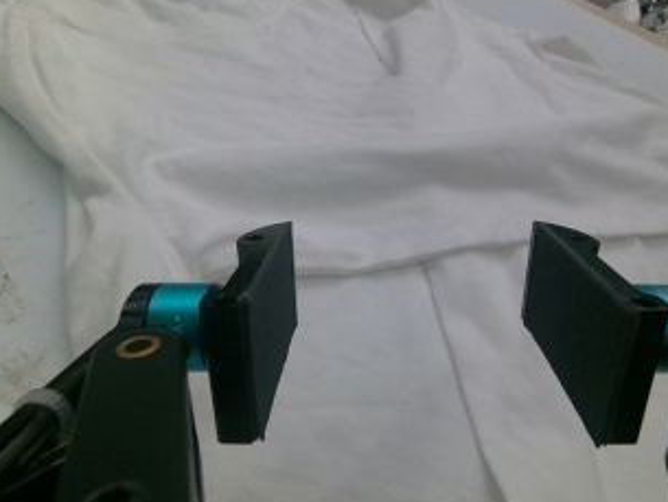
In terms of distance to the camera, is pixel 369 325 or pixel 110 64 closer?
pixel 369 325

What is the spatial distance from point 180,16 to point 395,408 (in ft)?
1.022

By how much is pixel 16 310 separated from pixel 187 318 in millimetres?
132

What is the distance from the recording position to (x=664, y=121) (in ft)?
1.182

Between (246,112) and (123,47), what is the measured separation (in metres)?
0.097

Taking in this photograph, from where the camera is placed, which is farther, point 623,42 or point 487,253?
point 623,42

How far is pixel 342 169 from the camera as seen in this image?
25.9cm

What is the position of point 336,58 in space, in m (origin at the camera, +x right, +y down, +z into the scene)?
(0.002, -0.138, 0.342)

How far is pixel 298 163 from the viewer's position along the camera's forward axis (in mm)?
256

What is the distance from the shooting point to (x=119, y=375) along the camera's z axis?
0.216 feet

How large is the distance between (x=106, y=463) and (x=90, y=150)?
221mm

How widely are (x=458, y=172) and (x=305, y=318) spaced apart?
13.9 cm

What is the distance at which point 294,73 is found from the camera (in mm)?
317

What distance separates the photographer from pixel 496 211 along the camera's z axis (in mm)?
256

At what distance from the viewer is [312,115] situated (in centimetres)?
28.8

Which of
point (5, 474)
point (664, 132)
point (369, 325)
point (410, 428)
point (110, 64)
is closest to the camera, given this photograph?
point (5, 474)

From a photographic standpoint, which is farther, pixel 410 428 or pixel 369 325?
pixel 369 325

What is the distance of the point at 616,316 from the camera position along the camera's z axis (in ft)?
0.244

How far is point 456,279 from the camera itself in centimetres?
21.9

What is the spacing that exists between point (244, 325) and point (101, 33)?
31.0 centimetres

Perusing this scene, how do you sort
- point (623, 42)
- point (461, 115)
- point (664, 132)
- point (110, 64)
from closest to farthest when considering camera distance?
point (110, 64)
point (461, 115)
point (664, 132)
point (623, 42)

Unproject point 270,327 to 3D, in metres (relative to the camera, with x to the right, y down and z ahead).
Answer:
(-0.012, 0.015, 0.091)

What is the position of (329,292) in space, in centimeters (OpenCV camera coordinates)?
(-0.1, 1.8, 20.3)
